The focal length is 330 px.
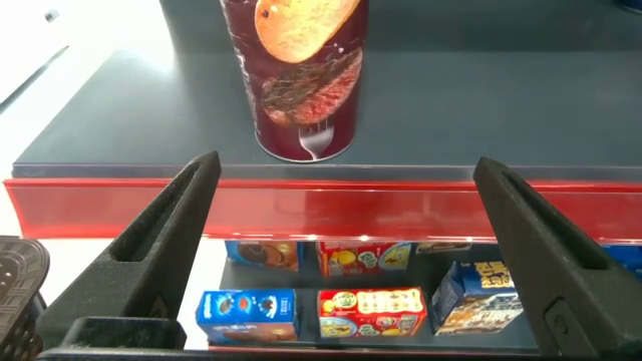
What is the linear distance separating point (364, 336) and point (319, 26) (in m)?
0.423

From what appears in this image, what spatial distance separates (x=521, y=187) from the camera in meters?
0.106

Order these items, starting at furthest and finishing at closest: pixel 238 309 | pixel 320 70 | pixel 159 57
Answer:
pixel 238 309 > pixel 159 57 > pixel 320 70

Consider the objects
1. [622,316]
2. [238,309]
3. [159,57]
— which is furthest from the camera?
[238,309]

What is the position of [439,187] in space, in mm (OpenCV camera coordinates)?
(61, 1, 169)

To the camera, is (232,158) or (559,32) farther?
(559,32)

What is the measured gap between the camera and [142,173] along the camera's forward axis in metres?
0.176

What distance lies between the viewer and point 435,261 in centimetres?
52.4

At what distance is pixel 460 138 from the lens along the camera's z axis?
0.185m

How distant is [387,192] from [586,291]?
10.4cm

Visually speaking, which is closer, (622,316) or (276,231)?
(622,316)

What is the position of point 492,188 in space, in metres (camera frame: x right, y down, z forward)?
(0.060, 0.001, 0.114)

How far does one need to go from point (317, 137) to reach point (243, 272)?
0.409 m

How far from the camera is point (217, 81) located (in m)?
0.230

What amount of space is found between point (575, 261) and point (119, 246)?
114 mm

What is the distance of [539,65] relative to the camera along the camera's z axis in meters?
0.236

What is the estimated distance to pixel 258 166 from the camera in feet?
0.570

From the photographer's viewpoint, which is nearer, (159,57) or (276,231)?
(276,231)

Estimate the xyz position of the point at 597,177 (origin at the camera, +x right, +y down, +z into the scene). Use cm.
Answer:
(14.3, -0.3, 16.9)

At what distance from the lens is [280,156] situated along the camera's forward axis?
0.578 feet

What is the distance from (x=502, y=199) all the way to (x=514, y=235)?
1.3 centimetres

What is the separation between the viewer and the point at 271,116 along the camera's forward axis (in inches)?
6.24

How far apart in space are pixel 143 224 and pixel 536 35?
1.028 ft
